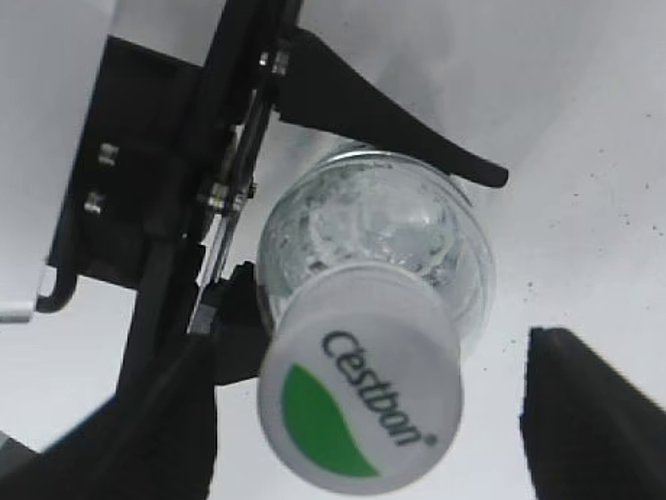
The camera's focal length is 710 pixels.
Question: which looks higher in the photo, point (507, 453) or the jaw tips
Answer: In the photo, the jaw tips appear higher than point (507, 453).

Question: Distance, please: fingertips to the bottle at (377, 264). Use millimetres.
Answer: It measures 21 mm.

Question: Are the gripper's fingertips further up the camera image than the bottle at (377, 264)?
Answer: No.

